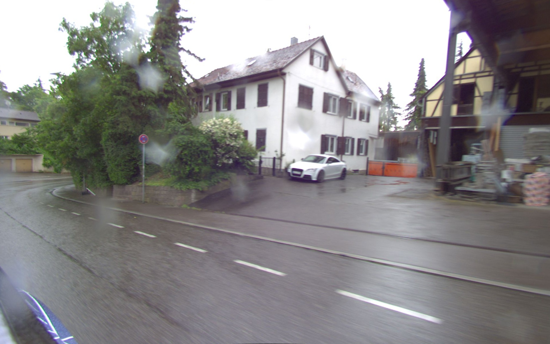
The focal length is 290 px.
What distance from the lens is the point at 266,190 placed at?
12.0m

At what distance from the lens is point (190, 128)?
462 inches

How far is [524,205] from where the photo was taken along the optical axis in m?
8.24

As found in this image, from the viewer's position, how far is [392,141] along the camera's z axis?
3023cm

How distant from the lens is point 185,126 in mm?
11583

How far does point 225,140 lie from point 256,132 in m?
5.09

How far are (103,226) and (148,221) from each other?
4.31 m

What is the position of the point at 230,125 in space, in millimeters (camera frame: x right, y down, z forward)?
(-1787, -1976, 12736)

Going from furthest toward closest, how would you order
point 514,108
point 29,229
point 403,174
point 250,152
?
point 403,174, point 514,108, point 250,152, point 29,229

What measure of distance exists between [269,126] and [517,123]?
48.1ft

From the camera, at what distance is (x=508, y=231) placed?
5.64m

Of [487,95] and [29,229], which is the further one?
[487,95]

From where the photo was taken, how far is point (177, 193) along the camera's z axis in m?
11.8

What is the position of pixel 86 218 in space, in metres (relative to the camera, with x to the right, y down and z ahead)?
(-6.08, 1.53, 9.44)

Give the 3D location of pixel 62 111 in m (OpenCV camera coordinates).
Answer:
(-11.99, -3.35, 16.45)

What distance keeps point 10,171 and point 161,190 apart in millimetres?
53850

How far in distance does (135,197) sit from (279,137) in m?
8.11

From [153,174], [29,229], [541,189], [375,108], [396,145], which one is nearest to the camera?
[29,229]

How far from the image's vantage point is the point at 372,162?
22974 millimetres

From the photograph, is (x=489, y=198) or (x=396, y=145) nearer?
(x=489, y=198)

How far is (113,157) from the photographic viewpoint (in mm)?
15270

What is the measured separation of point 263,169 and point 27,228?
1076 cm

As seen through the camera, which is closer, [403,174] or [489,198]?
[489,198]
